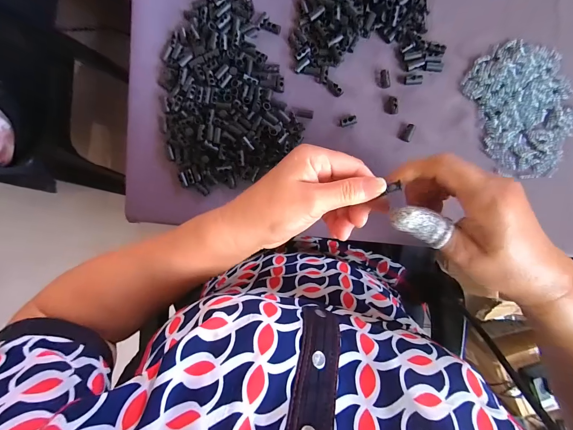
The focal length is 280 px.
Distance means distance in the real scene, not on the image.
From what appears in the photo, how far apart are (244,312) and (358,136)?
0.23 m

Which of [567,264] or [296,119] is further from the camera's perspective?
[296,119]

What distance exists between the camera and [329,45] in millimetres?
303

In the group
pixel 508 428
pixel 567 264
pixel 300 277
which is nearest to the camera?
pixel 508 428

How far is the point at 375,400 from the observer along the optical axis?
182mm

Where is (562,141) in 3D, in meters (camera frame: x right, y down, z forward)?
(0.291, -0.078, 0.290)

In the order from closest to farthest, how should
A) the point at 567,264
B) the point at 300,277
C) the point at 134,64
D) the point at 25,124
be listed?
the point at 567,264 → the point at 300,277 → the point at 134,64 → the point at 25,124

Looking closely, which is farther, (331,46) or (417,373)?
(331,46)

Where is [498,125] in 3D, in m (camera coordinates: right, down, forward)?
(0.228, -0.095, 0.296)

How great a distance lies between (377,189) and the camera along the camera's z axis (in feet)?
0.68

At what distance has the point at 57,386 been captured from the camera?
0.582 feet

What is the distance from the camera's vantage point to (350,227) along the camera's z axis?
0.750 feet

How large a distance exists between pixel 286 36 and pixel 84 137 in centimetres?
64.6

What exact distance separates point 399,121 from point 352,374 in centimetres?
25.9

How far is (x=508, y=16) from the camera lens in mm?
296

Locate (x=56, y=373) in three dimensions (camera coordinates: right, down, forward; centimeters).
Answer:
(-15.2, 10.5, 18.1)

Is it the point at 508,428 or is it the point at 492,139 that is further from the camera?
the point at 492,139

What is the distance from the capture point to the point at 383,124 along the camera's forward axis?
31.1cm

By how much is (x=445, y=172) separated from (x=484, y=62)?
7.83 inches

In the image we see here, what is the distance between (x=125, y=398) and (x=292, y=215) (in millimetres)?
149

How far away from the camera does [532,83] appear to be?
0.943 ft

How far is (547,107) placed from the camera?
289 millimetres

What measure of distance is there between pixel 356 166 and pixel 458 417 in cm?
18.2
